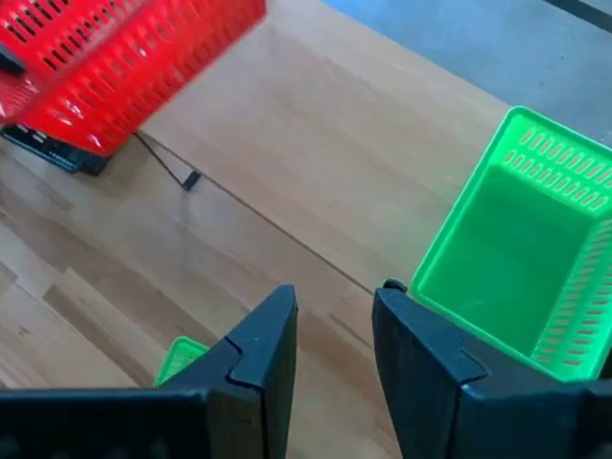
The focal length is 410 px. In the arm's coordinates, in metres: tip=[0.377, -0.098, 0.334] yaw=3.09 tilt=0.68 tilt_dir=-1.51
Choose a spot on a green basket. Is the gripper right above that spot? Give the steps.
Green basket: pixel (533, 267)
Going straight down, the gripper lands at: (336, 348)
Offset right in the image ≈ 0.147 m
Offset up in the image ≈ 0.052 m
Image right, in the arm's axes = (cos(yaw), sin(yaw)) = (cos(3.09), sin(3.09)) = (-0.999, 0.052)
Image up, in the arm's axes = (-sin(yaw), cos(yaw)) = (-0.052, -0.999)
Move = offset right × image right + offset up × image up = 0.147 × (-0.999, 0.052) + 0.052 × (-0.052, -0.999) = (-0.150, -0.044) m
Goal = tip + move = (0.377, -0.098) + (-0.150, -0.044) = (0.227, -0.142) m
Distance to move = √((-0.150)² + (-0.044)²) = 0.156 m
Lined up (within 0.02 m)? 0.156 ≥ 0.02, so no
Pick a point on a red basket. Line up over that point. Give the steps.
Red basket: pixel (114, 52)
Going straight down, the gripper lands at: (336, 348)
Offset right in the image ≈ -0.107 m
Offset up in the image ≈ 0.133 m
Image right, in the arm's axes = (cos(yaw), sin(yaw)) = (cos(3.09), sin(3.09)) = (-0.999, 0.052)
Image up, in the arm's axes = (-sin(yaw), cos(yaw)) = (-0.052, -0.999)
Move = offset right × image right + offset up × image up = -0.107 × (-0.999, 0.052) + 0.133 × (-0.052, -0.999) = (0.100, -0.138) m
Goal = tip + move = (0.377, -0.098) + (0.100, -0.138) = (0.477, -0.236) m
Distance to move = √(0.100² + (-0.138)²) = 0.170 m
Lined up to begin with (within 0.02 m)? 0.170 ≥ 0.02, so no
